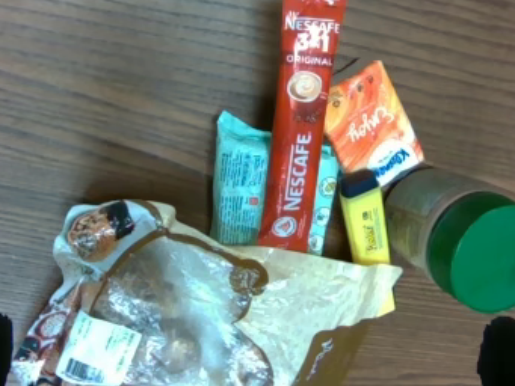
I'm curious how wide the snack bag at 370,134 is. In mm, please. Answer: Close to 48 mm.
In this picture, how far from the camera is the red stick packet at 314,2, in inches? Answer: 9.9 in, roughly.
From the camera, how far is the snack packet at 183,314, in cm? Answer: Its depth is about 29.5 cm.
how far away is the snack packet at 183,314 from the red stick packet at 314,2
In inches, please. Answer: I get 7.6 in.
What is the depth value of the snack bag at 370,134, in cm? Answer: Close to 30.0 cm.
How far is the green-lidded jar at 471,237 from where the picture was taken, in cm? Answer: About 26.2 cm.
